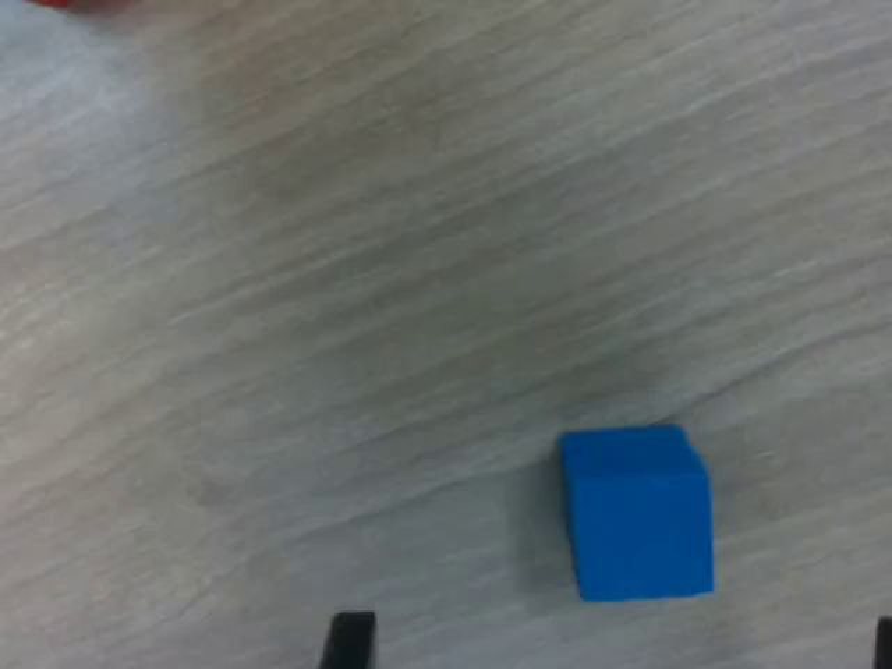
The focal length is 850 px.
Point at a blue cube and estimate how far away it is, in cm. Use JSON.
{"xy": [637, 512], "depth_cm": 15.8}
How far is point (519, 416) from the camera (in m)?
0.18
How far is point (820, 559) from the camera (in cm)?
18.6
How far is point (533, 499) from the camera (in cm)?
18.6
